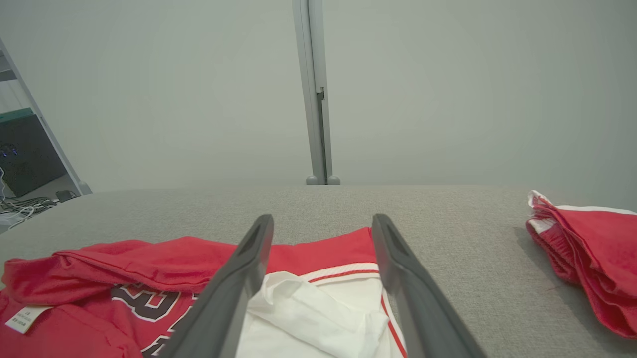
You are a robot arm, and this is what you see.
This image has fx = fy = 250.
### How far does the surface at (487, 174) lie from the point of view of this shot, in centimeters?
That's 70.1 centimeters.

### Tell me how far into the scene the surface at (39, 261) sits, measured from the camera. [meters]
0.234 meters.

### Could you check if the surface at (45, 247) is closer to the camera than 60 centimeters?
Yes

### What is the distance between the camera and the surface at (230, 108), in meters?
Its depth is about 0.758 meters.

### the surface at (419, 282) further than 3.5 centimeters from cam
Yes

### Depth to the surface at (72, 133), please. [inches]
That's 36.1 inches.

